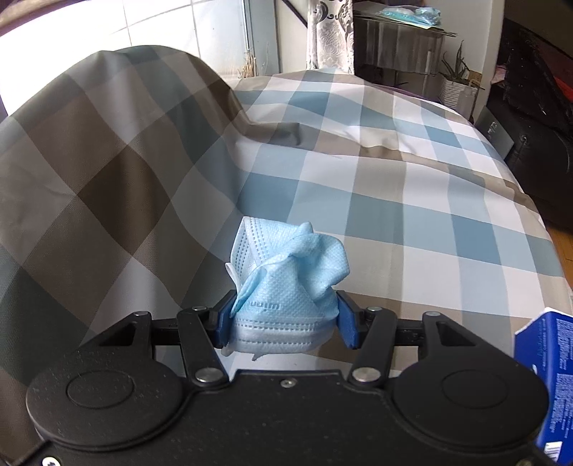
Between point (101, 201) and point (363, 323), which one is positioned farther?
point (101, 201)

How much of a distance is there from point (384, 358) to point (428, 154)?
0.367m

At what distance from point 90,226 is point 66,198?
2.6 cm

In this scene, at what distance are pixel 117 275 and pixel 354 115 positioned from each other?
0.414 m

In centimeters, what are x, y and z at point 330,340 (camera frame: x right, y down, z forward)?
(3.2, 8.3, 19.7)

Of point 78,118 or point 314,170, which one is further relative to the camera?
point 314,170

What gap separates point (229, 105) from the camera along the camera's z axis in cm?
33.3

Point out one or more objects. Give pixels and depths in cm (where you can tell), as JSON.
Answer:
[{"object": "checked bedspread", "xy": [393, 201], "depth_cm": 28.7}, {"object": "blue box", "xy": [548, 376]}, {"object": "crumpled light blue face mask", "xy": [286, 283], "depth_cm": 11.3}]

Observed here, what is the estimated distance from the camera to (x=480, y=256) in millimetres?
233

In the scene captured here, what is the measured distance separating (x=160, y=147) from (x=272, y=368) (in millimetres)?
201

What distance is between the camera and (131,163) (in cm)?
17.3

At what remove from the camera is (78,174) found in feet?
0.443

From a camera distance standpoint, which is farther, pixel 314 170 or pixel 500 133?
pixel 500 133

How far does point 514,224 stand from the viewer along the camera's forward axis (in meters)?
0.257

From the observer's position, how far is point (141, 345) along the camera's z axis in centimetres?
7.0

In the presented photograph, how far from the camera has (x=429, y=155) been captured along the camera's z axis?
34.6 centimetres

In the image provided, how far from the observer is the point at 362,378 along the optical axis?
5.9 centimetres

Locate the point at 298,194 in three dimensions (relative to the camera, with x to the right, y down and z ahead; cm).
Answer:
(1.0, -4.4, 29.6)
